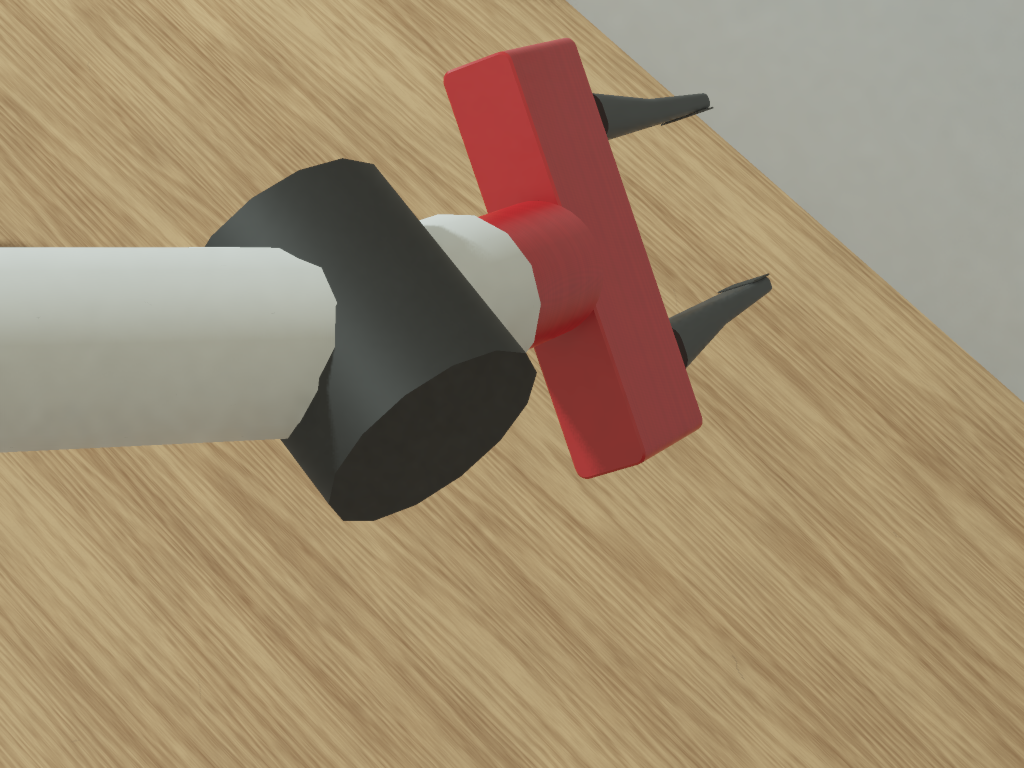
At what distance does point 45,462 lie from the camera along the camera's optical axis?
4.449 ft

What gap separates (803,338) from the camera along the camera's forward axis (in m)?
1.39

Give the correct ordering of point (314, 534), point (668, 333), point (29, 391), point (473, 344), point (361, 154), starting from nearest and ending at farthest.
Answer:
1. point (29, 391)
2. point (473, 344)
3. point (668, 333)
4. point (314, 534)
5. point (361, 154)

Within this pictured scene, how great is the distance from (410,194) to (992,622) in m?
0.36

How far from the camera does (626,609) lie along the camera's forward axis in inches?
51.89

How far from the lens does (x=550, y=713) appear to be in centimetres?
129.4

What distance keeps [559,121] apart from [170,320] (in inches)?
9.38

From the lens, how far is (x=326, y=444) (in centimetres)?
79.7

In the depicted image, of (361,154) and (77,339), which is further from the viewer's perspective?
(361,154)

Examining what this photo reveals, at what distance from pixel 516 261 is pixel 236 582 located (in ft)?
1.59

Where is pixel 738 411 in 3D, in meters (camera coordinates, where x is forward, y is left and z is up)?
(1.366, -0.110, -0.013)

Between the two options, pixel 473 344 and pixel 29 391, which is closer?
pixel 29 391

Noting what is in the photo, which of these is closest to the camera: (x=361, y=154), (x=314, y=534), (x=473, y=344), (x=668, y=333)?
(x=473, y=344)

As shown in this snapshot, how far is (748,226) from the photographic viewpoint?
1415 mm

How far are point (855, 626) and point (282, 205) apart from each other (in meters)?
0.57

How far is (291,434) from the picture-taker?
810 mm

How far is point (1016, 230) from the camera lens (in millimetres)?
1268

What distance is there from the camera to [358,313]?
797 millimetres

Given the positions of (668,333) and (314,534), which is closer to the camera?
(668,333)

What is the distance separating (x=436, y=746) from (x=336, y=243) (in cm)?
52.2

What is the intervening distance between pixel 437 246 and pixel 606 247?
0.503 ft

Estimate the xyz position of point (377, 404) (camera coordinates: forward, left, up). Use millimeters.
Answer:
(787, 38, -6)

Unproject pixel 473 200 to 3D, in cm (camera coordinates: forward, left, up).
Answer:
(142.4, 1.9, 9.3)
